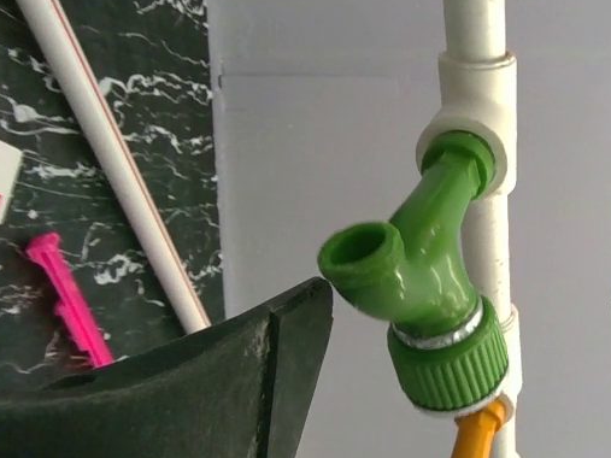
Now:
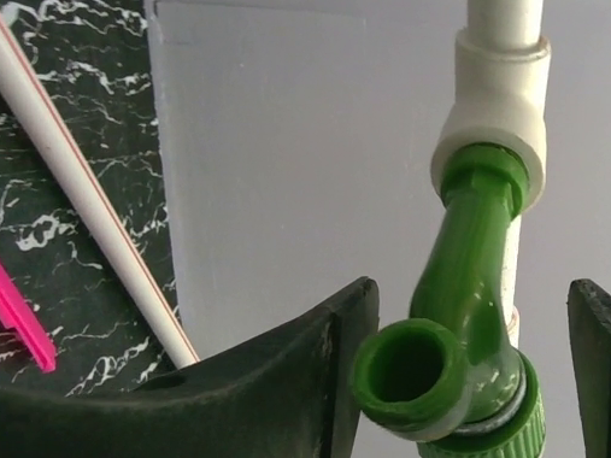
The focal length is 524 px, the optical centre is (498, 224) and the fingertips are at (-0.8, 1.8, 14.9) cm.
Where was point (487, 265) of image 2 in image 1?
[447, 215]
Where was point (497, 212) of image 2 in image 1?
[461, 179]
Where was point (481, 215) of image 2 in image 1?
[447, 178]
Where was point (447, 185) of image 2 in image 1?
[426, 165]
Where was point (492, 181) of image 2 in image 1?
[460, 158]
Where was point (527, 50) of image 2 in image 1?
[493, 60]
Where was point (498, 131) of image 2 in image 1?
[466, 120]
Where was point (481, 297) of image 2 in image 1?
[435, 234]
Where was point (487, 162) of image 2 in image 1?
[455, 142]
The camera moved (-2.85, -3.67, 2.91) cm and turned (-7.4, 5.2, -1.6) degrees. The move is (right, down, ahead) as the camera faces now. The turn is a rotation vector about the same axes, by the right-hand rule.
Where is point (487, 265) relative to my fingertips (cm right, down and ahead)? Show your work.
Same point in image 1: (447, 215)
Lens distortion: small
Corrected for the turn = (447, 215) rotated by (7.4, -5.2, 1.6) degrees = (399, 144)
Shift in y = 144 - 265 = -121 px
Pixels from centre = 144 - 224 = -80 px
Depth = (focal length × move down - pixels from centre × move ahead) / shift = (524 × (-3.67) - (-80) × 2.91) / (-121) = (-1923.08 - (-232.8)) / (-121) = -1690.28 / (-121) = 14.0 cm
Right of the camera = (x - centre x) × depth / focal length = (487 - 498) × 14.0 / 524 = -0.3 cm
Down from the camera = (y - centre y) × depth / focal length = (265 - 224) × 14.0 / 524 = 1.1 cm
Offset = (right, down, depth) - fingertips = (-0.3, 1.1, 14.0) - (-0.8, 1.8, 14.9) = (0.5, -0.7, -0.9) cm
Would closing now pinch that exact spot? maybe
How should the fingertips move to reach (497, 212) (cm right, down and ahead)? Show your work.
Same point in image 1: (461, 179)
Lens distortion: small
Corrected for the turn = (461, 179) rotated by (7.4, -5.2, 1.6) degrees = (414, 107)
Shift in y = 107 - 212 = -105 px
Pixels from centre = 107 - 224 = -117 px
Depth = (focal length × move down - pixels from centre × move ahead) / shift = (524 × (-3.67) - (-117) × 2.91) / (-105) = (-1923.08 - (-340.47)) / (-105) = -1582.61 / (-105) = 15.1 cm
Right of the camera = (x - centre x) × depth / focal length = (497 - 498) × 15.1 / 524 = 0.0 cm
Down from the camera = (y - centre y) × depth / focal length = (212 - 224) × 15.1 / 524 = -0.3 cm
Offset = (right, down, depth) - fingertips = (0.0, -0.3, 15.1) - (-0.8, 1.8, 14.9) = (0.8, -2.1, 0.2) cm
Would closing now pinch that exact spot? no
